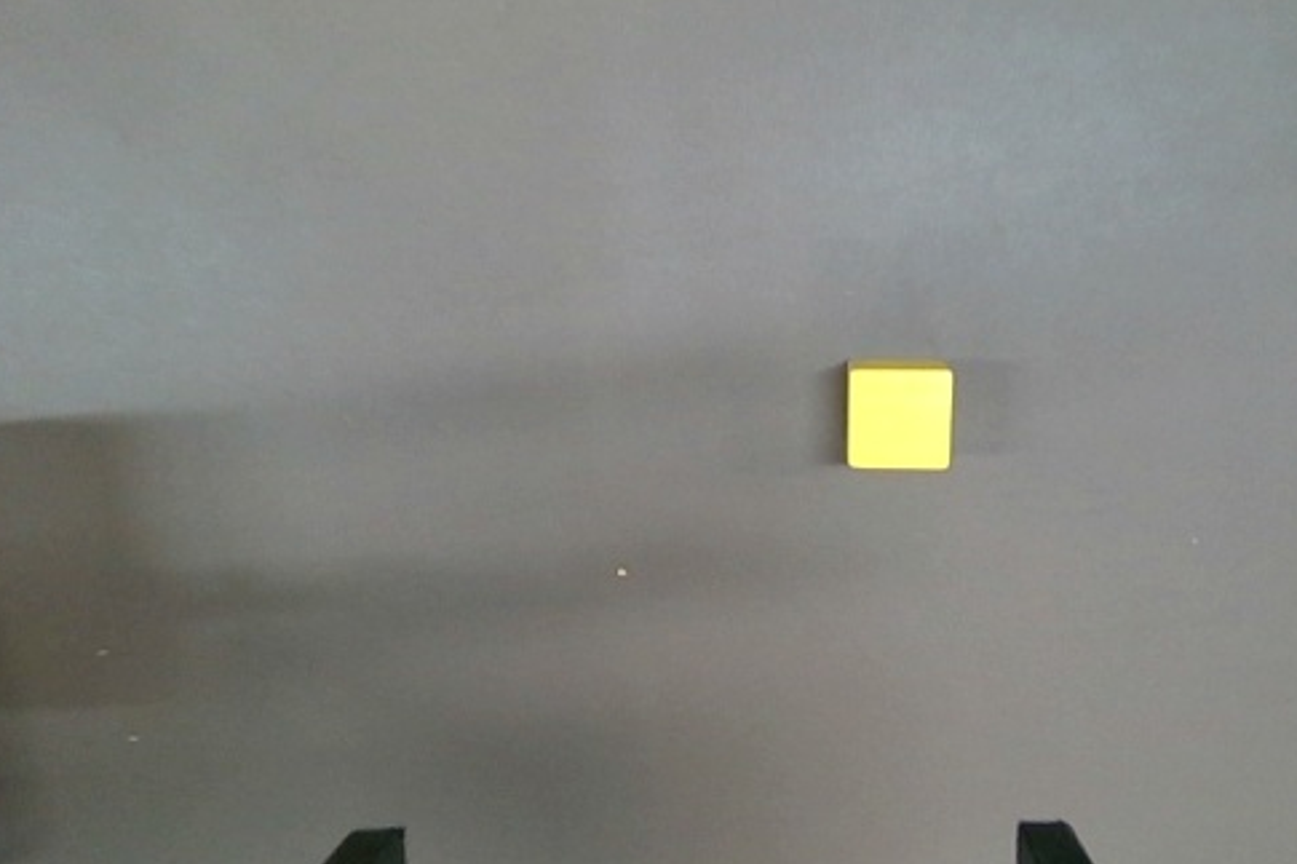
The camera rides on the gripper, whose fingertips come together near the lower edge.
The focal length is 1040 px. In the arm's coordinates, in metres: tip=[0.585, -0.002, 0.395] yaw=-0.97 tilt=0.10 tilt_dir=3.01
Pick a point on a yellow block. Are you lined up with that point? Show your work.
Yellow block: pixel (897, 397)
Spot straight below the gripper: (806, 435)
Error right in the image ≈ 0.046 m
Error up in the image ≈ 0.025 m
Image right, in the arm's axes = (cos(yaw), sin(yaw)) = (cos(-0.97), sin(-0.97)) = (0.565, -0.825)
Image up, in the arm's axes = (-sin(yaw), cos(yaw)) = (0.825, 0.565)
Move = error right × image right + error up × image up = 0.046 × (0.565, -0.825) + 0.025 × (0.825, 0.565) = (0.047, -0.024) m
New position = tip + move = (0.585, -0.002) + (0.047, -0.024) = (0.632, -0.026) m
Distance to move = √(0.047² + (-0.024)²) = 0.053 m
Lined up (within 0.02 m)? 0.053 ≥ 0.02, so no
